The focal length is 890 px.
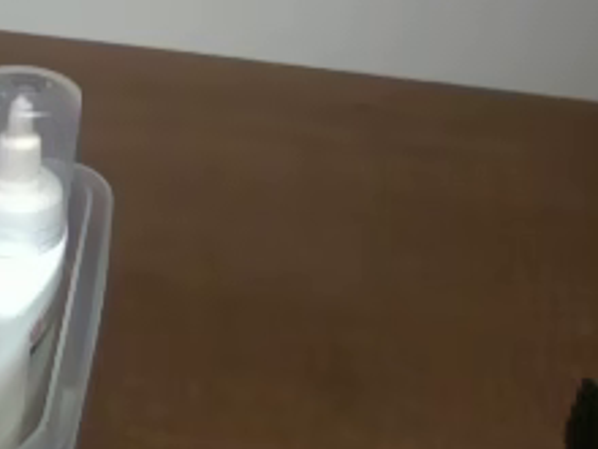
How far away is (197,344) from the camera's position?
1.227ft

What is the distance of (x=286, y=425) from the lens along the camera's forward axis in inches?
13.73

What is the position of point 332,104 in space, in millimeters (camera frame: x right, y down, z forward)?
(20, -78, 591)

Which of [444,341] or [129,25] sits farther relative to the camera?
[129,25]

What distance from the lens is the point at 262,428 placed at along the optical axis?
0.34 metres

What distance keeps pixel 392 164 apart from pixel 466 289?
0.371 feet

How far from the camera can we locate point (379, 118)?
0.59 meters

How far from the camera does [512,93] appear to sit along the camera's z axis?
2.139 ft

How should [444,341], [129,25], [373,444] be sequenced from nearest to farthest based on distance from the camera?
[373,444] < [444,341] < [129,25]

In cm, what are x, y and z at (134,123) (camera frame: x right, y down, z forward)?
(-9.8, -5.9, 52.1)

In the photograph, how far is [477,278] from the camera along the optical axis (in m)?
0.46

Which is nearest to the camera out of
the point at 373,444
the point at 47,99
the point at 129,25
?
the point at 47,99

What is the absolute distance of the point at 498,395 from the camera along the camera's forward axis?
0.39 meters

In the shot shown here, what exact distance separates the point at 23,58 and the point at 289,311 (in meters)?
0.28

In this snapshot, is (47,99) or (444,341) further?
(444,341)

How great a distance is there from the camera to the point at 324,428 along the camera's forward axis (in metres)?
0.35

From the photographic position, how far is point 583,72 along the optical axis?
0.65 meters

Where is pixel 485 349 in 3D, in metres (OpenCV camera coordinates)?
(0.075, 0.052, 0.413)

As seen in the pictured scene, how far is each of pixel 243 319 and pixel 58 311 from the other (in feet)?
0.52

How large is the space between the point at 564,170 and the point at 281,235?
201 mm

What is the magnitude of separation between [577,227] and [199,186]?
7.85 inches

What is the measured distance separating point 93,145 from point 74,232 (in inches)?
9.55
